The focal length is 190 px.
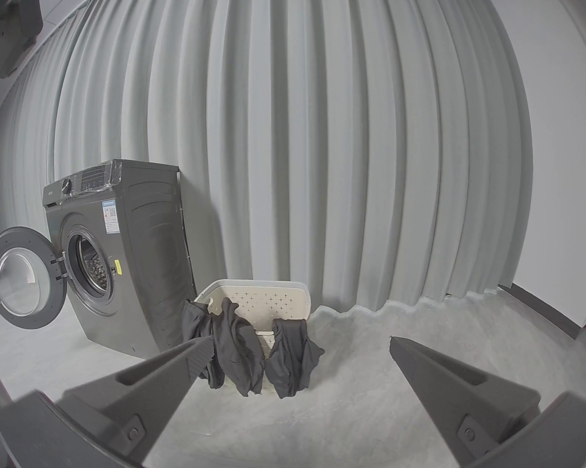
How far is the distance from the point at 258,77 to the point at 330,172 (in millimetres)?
592

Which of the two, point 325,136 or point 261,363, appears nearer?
point 261,363

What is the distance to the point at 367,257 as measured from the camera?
996 mm

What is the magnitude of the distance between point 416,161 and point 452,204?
1.087 feet

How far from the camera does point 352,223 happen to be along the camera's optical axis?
0.912 m

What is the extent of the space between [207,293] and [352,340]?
698 mm

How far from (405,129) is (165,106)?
127.5cm

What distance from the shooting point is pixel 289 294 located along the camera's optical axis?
28.92 inches

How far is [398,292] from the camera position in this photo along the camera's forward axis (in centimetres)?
105.8

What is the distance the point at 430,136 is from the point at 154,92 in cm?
146.4

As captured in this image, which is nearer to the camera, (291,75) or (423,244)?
(291,75)

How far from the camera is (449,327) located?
812 mm

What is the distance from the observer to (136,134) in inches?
34.03

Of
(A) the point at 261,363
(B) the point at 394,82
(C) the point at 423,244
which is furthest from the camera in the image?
(C) the point at 423,244

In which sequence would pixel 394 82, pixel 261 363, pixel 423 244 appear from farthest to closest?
pixel 423 244
pixel 394 82
pixel 261 363

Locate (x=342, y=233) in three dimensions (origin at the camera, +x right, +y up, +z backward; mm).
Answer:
(244, 3, -941)

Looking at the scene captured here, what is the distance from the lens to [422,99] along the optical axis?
0.755 m

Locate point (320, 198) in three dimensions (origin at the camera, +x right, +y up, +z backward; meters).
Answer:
(0.128, 0.169, -0.910)

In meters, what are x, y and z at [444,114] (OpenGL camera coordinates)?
(0.829, 0.669, -0.791)

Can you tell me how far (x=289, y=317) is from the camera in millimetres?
758

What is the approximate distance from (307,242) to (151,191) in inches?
28.29

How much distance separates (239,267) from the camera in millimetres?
997

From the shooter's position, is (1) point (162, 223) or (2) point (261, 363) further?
(1) point (162, 223)
